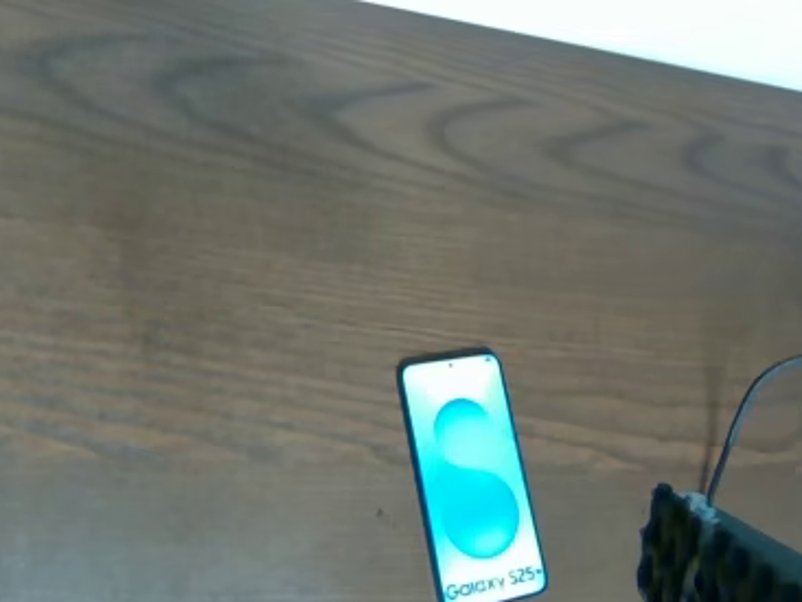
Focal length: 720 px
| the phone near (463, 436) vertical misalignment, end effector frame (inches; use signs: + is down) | 9 |
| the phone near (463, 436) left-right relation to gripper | right |
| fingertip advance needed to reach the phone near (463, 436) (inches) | 12 |
